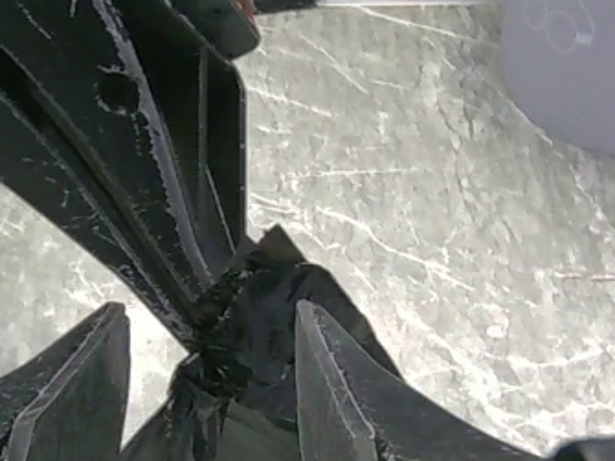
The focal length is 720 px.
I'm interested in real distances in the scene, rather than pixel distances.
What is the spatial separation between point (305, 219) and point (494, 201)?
14.8 centimetres

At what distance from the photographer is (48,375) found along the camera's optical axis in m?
0.10

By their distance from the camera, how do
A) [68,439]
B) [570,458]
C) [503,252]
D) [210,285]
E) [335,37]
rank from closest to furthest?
[570,458]
[68,439]
[210,285]
[503,252]
[335,37]

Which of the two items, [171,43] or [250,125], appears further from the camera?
[250,125]

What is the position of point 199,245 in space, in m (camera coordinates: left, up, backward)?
(0.024, -0.003, -0.155)

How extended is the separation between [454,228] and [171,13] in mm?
438

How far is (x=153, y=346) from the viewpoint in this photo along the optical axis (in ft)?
1.71

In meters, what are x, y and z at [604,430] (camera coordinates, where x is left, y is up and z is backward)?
(-0.194, -0.132, -0.493)

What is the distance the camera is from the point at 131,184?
0.472 ft

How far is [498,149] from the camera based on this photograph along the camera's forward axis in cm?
60.5

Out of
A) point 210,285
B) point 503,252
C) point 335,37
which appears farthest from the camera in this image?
point 335,37

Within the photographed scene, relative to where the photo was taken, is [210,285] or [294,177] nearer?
[210,285]

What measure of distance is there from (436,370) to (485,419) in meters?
0.04

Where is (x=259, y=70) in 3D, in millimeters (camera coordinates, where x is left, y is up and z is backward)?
(44, 144, -650)

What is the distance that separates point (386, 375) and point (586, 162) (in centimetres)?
54.1

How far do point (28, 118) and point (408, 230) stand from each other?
45.6cm

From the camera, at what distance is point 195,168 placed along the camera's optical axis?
165 millimetres

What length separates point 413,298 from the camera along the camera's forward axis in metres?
0.54

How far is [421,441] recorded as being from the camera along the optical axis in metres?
0.08

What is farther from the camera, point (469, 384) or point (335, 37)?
point (335, 37)

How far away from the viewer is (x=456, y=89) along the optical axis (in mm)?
637

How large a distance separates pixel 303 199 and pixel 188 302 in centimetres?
42.4

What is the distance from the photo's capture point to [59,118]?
0.13 m
